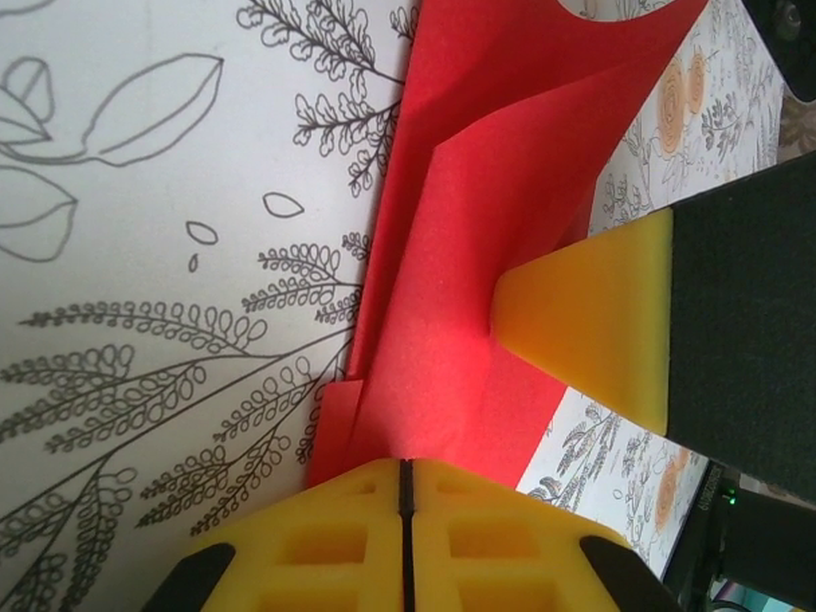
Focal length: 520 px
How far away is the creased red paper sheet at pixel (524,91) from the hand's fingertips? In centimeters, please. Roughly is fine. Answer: Approximately 8 centimeters.
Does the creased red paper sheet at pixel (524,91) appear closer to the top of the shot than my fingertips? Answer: Yes.
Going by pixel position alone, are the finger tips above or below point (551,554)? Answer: Above.
